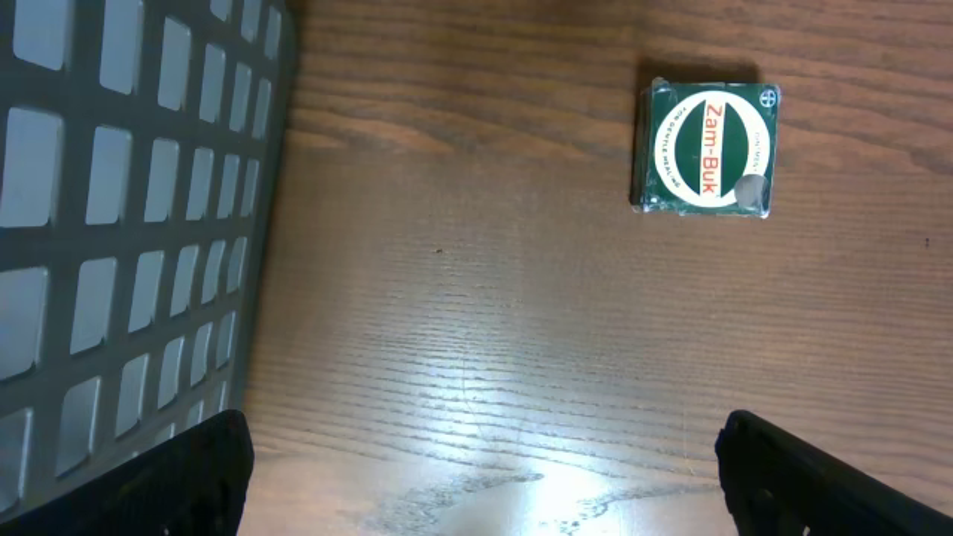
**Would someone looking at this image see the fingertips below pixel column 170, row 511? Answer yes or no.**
No.

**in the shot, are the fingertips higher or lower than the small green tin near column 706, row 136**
Lower.

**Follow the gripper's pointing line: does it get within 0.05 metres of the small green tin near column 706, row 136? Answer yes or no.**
No.

